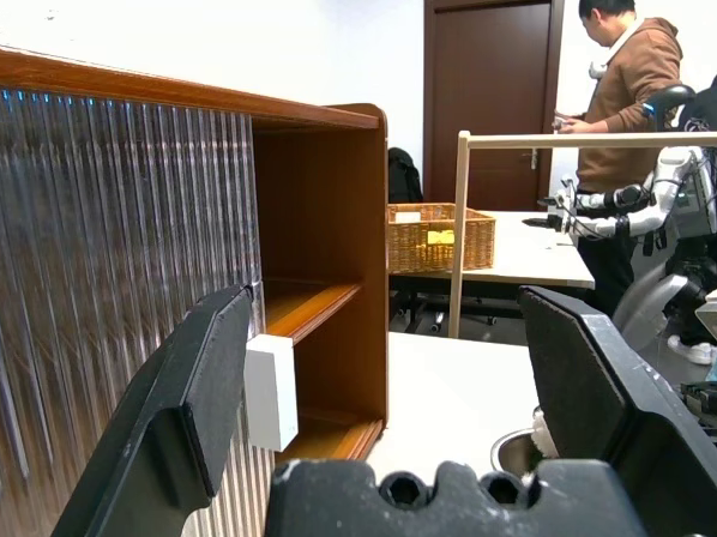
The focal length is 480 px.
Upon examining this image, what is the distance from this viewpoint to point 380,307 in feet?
1.730

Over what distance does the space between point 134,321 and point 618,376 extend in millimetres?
196

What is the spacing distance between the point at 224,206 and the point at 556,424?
22.0 centimetres

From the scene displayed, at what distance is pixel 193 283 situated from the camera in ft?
0.803

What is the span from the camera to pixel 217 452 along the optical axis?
79 millimetres

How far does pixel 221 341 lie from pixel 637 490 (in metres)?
0.072

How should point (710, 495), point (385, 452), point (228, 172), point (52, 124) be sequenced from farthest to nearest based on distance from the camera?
point (385, 452) → point (228, 172) → point (52, 124) → point (710, 495)

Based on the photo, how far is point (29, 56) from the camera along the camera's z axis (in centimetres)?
14.1

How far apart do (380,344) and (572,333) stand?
456mm

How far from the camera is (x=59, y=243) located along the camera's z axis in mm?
178

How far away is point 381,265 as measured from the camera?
514 mm

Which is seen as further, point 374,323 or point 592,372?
point 374,323

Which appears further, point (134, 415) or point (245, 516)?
point (245, 516)

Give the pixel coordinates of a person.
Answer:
(621, 84)

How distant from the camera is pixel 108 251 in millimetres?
197

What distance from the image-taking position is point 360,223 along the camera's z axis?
0.512 metres

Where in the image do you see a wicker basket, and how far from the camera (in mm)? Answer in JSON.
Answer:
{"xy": [441, 235], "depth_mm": 1207}

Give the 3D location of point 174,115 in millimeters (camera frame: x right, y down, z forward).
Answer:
(-88, -74, 228)

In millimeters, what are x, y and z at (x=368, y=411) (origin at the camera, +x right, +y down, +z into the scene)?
(12, 171, 561)
